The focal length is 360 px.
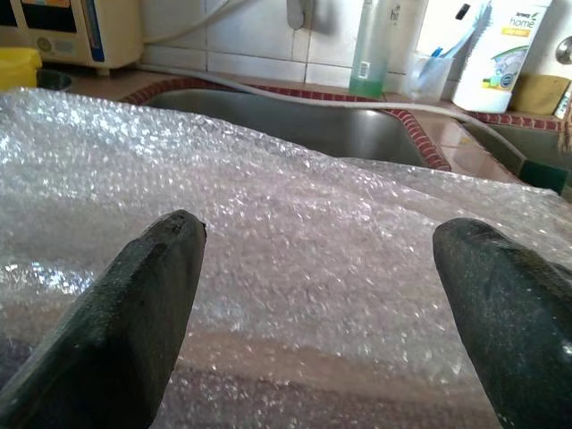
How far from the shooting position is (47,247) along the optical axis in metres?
0.21

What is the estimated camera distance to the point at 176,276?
3.16 inches

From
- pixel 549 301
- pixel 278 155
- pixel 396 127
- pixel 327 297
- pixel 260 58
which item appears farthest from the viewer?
pixel 260 58

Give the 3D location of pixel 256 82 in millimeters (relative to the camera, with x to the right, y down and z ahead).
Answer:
(-49, -233, 660)

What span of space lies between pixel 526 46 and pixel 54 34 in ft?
2.39

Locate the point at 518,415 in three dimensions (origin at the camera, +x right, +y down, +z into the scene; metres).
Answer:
(0.045, 0.039, 0.067)

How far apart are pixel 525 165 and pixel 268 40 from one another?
502 millimetres

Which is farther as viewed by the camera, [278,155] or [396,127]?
[396,127]

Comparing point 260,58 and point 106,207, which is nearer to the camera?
point 106,207

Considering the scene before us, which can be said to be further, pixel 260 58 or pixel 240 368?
pixel 260 58

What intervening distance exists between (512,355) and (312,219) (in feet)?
0.55

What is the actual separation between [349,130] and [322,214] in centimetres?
43.7

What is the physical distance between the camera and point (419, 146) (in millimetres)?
478

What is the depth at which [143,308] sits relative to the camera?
6.4 cm

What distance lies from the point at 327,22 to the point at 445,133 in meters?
0.30

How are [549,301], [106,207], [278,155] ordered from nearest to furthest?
[549,301], [106,207], [278,155]

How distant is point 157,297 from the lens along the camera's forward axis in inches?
2.75

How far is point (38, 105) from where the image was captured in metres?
0.31

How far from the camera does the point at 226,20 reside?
2.143 feet

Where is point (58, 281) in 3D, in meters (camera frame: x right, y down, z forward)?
(-0.125, 0.041, 0.198)

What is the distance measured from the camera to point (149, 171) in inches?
10.26

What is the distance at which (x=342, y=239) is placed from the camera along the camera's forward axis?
0.22m

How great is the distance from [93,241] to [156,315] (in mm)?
166
